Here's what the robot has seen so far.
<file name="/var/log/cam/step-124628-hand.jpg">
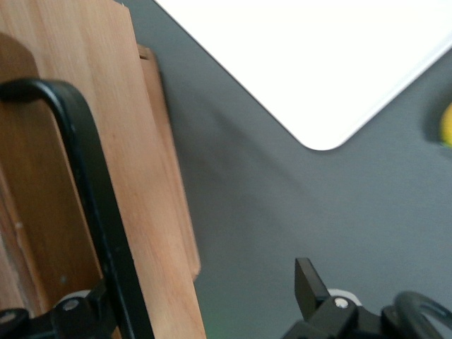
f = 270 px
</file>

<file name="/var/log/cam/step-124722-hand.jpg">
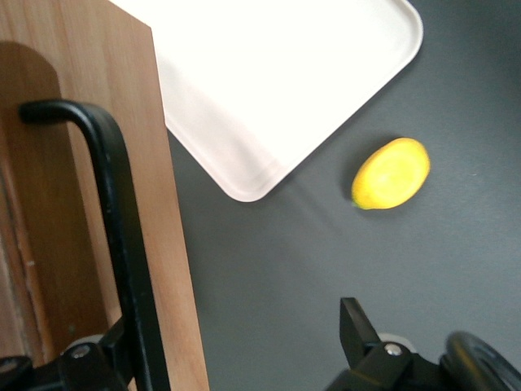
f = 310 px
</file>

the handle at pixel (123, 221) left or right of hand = left
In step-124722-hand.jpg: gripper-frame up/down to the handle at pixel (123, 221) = up 0.050 meters
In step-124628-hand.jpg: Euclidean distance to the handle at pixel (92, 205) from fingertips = 0.078 meters
